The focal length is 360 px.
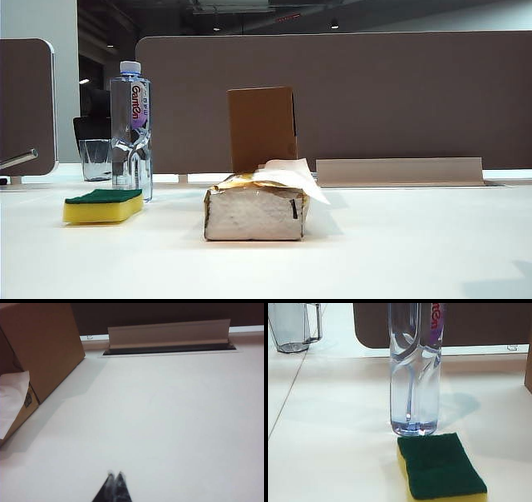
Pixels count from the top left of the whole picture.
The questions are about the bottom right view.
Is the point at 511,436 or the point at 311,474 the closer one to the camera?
the point at 311,474

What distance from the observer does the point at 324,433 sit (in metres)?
0.467

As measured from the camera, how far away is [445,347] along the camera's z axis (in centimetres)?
76.9

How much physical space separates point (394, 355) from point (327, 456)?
0.140m

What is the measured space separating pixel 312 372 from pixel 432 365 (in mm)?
301

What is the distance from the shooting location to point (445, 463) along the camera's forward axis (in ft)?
1.197

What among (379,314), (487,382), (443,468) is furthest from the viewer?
(379,314)

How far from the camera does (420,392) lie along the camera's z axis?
1.425 ft

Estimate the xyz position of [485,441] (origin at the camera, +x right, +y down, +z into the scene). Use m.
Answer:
(0.106, 0.049, 0.447)

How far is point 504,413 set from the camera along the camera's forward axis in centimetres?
51.1

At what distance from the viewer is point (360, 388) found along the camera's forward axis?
0.591m

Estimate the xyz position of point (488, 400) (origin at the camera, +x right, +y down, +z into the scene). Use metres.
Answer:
(0.134, -0.002, 0.549)

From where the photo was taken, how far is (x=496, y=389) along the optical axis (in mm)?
584

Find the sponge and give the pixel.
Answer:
(441, 476)

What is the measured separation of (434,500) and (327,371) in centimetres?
40.0

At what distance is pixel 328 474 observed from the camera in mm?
395

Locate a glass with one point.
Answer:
(293, 320)

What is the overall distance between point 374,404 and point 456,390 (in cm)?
13.7

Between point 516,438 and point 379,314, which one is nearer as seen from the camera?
point 516,438
